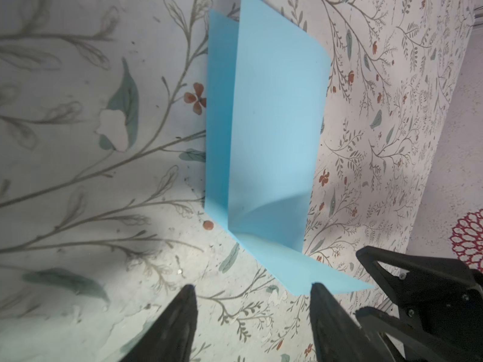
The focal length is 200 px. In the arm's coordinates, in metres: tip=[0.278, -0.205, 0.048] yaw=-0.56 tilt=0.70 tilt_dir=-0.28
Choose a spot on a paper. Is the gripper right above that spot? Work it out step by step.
Paper: at (269, 64)
Where the gripper would land: (206, 247)
Offset right in the picture ~ 0.044 m
Offset up in the picture ~ 0.102 m
Picture right, in the arm's axes = (cos(yaw), sin(yaw)) = (cos(-0.56), sin(-0.56)) = (0.847, -0.531)
Picture up, in the arm's axes = (-sin(yaw), cos(yaw)) = (0.531, 0.847)
Move = offset right * picture right + offset up * picture up = 0.044 * (0.847, -0.531) + 0.102 * (0.531, 0.847) = (0.091, 0.063) m
New position = tip + move = (0.278, -0.205) + (0.091, 0.063) = (0.369, -0.142) m
Distance to move = sqrt(0.091**2 + 0.063**2) = 0.111 m
Lined up (within 0.02 m)? 0.111 >= 0.02, so no
